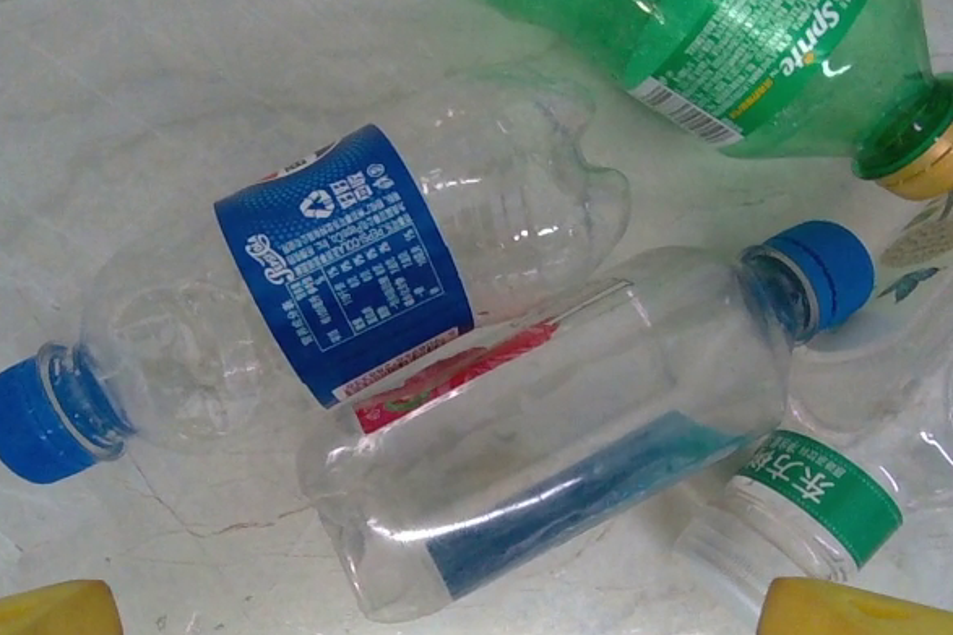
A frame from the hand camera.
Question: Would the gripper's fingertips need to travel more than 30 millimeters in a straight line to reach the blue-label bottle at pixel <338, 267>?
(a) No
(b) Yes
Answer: b

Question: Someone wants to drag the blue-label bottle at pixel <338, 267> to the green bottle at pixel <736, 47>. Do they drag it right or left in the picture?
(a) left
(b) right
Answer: b

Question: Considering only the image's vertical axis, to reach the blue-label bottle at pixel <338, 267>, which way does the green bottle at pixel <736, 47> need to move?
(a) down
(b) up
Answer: a

